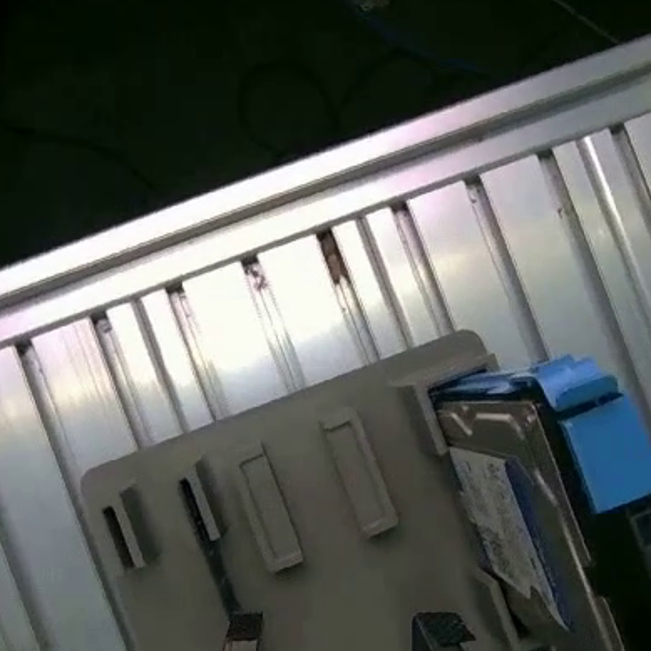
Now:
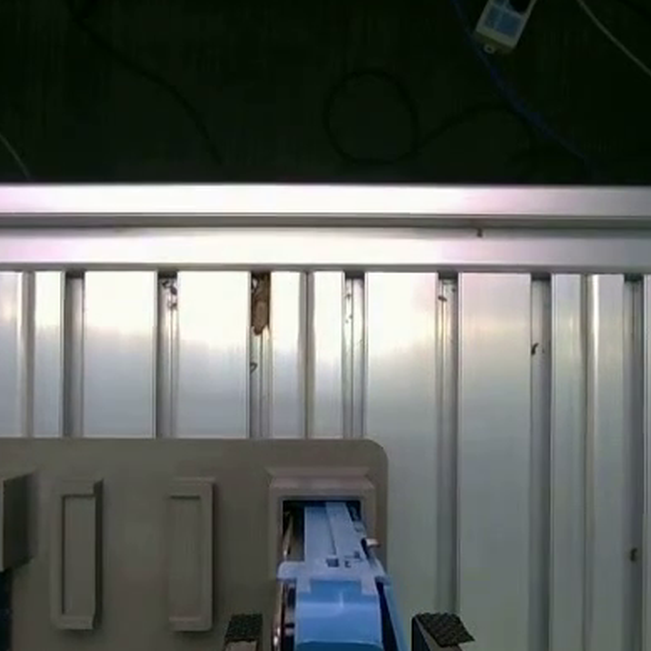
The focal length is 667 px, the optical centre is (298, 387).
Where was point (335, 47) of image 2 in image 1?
[229, 55]
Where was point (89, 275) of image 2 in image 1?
[186, 284]
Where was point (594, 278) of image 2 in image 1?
[587, 139]
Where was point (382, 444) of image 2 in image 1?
[472, 329]
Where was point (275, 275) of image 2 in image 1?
[335, 229]
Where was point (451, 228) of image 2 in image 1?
[456, 143]
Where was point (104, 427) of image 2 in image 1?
[245, 401]
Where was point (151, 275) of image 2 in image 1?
[237, 265]
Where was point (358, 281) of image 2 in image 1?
[402, 212]
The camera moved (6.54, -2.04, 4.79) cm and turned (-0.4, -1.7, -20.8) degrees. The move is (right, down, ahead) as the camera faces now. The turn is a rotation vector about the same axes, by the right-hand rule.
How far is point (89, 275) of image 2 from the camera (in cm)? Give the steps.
Same point in image 1: (186, 284)
Lens distortion: small
Corrected for the turn = (186, 284) rotated by (0.4, 1.7, 20.8) degrees = (250, 250)
Disparity in x = 250 - 89 = 161 px
Pixels from centre = 250 - 298 = -48 px
Depth = (focal length × move right - pixels from centre × move ahead) / disparity = (667 × 6.54 - (-48) × 4.79) / 161 = (4362.18 - (-229.92)) / 161 = 4592.1 / 161 = 28.5 cm
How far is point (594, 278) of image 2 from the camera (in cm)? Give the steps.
Same point in image 1: (587, 139)
Lens distortion: small
Corrected for the turn = (587, 139) rotated by (0.4, 1.7, 20.8) degrees = (683, 255)
Disparity in x = 683 - 594 = 89 px
Pixels from centre = 683 - 298 = 385 px
Depth = (focal length × move right - pixels from centre × move ahead) / disparity = (667 × 6.54 - 385 × 4.79) / 89 = (4362.18 - 1844.15) / 89 = 2518.03 / 89 = 28.3 cm
